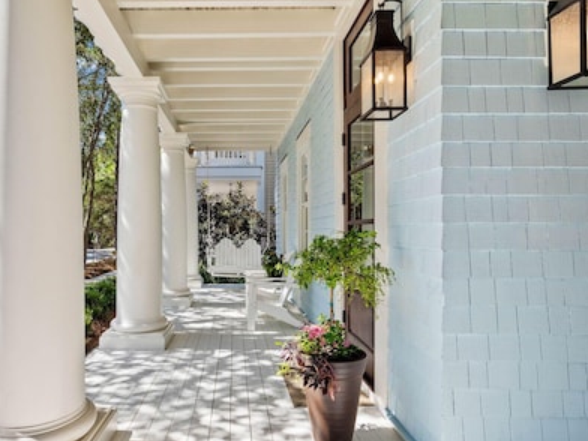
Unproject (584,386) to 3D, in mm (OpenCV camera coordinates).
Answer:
(1353, 789, 2332)

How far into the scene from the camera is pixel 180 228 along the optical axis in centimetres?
737

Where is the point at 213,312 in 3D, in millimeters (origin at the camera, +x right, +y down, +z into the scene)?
(-1229, 1396, 6768)

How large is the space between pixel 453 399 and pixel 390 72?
1712mm

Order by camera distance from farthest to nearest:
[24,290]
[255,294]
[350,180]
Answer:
[255,294] > [350,180] > [24,290]

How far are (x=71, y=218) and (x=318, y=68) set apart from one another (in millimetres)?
3823

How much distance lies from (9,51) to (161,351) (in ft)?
10.8

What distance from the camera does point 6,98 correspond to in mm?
1956

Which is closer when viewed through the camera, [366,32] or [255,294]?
[366,32]

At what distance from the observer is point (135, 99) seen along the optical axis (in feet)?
15.5

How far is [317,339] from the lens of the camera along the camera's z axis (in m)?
2.59

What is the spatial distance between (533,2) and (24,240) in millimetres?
2641

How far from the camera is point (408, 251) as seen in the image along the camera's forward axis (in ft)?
8.81

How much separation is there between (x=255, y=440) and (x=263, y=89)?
473cm

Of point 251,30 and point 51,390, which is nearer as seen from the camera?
point 51,390

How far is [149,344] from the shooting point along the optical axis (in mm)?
4523

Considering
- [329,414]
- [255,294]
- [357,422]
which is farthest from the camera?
[255,294]

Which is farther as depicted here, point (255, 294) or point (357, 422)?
point (255, 294)

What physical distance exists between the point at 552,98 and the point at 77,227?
93.6 inches

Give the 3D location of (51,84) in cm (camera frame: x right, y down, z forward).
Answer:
(-116, -65, 208)

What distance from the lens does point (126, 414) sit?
9.49 feet

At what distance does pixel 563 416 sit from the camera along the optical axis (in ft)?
7.60

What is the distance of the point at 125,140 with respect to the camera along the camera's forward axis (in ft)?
15.6
